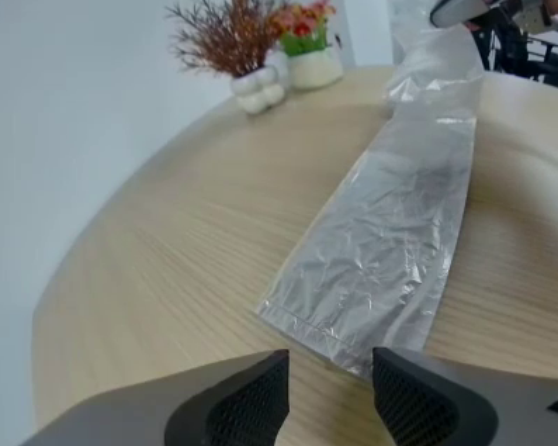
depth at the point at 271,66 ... 15.3 inches
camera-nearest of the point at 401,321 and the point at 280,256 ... the point at 401,321
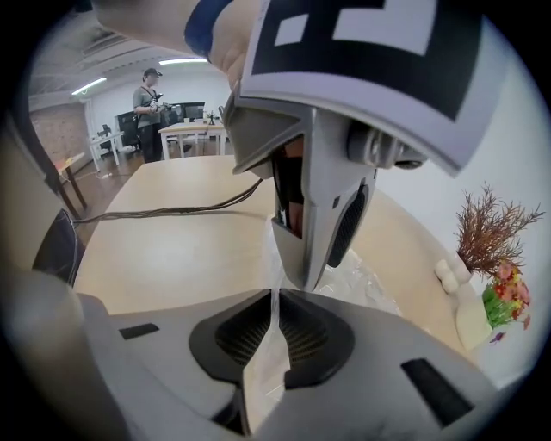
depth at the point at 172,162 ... 13.7 inches
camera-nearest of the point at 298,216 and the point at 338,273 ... the point at 298,216
